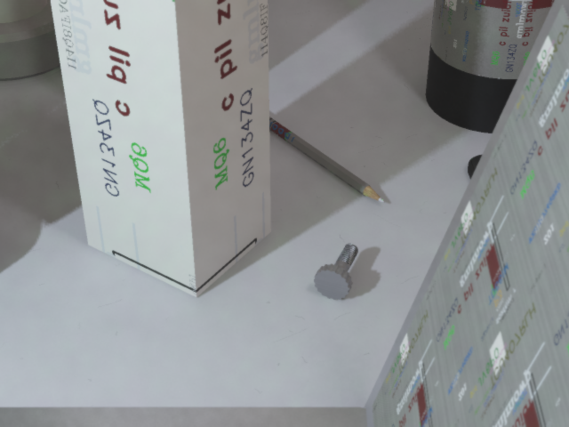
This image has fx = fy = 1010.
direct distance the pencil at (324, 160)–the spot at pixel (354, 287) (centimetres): 11
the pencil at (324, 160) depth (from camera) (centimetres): 61
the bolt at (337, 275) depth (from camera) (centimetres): 51
